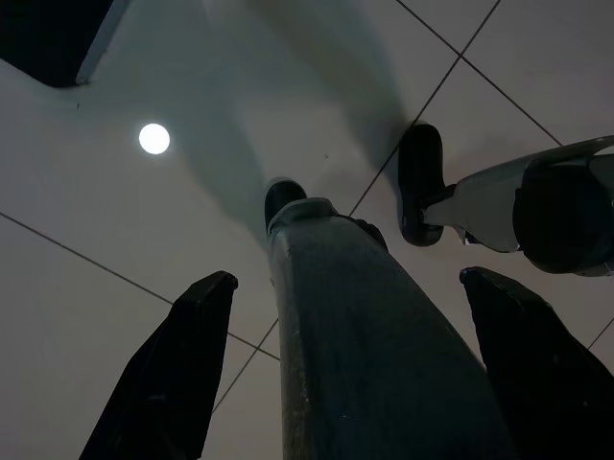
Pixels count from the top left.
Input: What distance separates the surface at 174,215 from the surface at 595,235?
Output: 50.2 cm
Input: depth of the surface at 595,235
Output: 25.7 cm
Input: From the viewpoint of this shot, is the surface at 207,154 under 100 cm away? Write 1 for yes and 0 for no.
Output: 1
